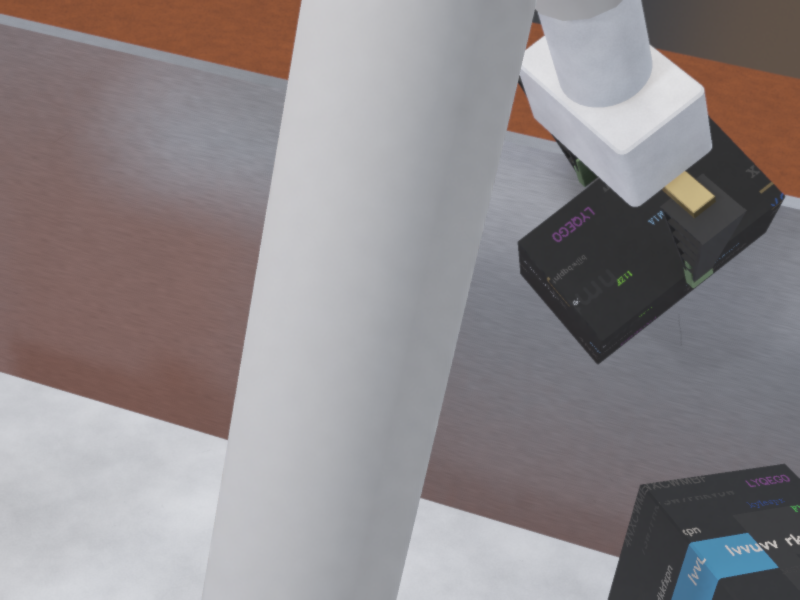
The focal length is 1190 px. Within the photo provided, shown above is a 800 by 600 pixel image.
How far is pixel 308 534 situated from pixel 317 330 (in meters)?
0.06

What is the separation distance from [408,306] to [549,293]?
1.473 ft

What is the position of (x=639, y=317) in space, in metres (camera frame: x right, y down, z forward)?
(0.141, 0.010, 0.699)

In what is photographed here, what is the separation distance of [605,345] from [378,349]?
17.19 inches

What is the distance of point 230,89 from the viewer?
85.3 cm

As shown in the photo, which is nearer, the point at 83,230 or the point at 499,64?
the point at 499,64

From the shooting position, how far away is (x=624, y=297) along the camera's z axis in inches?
26.99

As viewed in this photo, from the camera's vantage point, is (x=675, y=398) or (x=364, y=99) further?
(x=675, y=398)

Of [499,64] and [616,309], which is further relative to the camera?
[616,309]

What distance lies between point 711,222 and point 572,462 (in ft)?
1.14

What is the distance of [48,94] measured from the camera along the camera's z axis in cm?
90.1

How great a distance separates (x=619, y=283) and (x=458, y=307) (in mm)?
409

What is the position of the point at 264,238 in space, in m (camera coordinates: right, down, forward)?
(-0.034, -0.015, 0.296)

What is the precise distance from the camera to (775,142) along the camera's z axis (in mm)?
3920

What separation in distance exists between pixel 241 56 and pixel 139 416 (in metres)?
3.37

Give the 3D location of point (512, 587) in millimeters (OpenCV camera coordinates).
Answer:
(63, 161, 663)

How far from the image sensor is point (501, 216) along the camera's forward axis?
833mm

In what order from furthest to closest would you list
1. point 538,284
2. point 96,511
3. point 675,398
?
point 675,398
point 538,284
point 96,511

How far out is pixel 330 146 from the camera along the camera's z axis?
269mm

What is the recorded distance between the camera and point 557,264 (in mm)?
696

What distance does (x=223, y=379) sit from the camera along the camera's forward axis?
971 mm

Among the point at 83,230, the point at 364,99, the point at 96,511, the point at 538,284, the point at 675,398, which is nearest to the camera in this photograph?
the point at 364,99

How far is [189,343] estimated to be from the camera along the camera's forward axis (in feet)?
3.17
